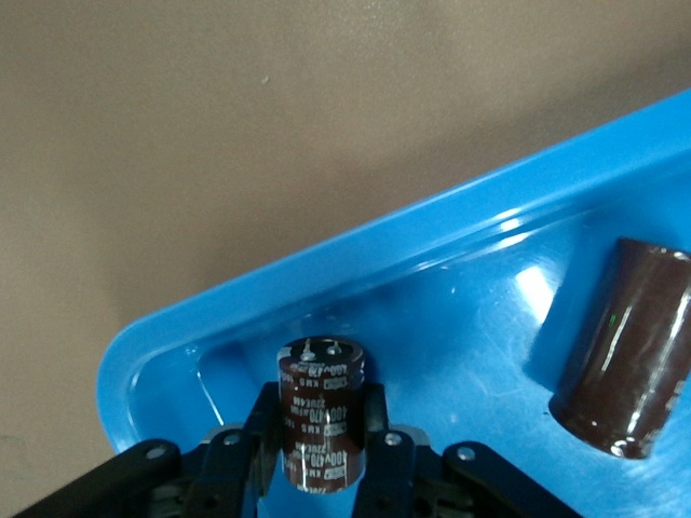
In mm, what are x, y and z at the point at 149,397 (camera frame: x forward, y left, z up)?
(148, 71, -48)

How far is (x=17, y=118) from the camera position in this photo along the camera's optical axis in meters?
0.16

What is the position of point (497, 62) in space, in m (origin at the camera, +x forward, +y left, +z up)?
(0.131, -0.047, 0.063)

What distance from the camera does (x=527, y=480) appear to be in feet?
0.33

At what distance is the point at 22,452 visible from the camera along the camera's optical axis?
19.8 cm

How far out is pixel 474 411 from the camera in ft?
0.51

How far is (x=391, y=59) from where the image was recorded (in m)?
0.14

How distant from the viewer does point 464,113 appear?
0.14 metres

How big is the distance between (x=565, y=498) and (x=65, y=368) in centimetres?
21.3

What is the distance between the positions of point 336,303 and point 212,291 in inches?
1.82

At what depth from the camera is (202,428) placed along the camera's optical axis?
0.538ft

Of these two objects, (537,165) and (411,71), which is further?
(411,71)

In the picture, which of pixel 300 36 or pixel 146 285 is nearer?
pixel 300 36

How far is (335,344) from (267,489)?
0.05 m

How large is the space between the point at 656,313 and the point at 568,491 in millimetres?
82

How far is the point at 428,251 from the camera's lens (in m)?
0.11

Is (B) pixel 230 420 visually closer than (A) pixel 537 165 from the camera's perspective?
No

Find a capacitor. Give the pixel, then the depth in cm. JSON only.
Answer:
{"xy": [321, 425], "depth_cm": 13.4}
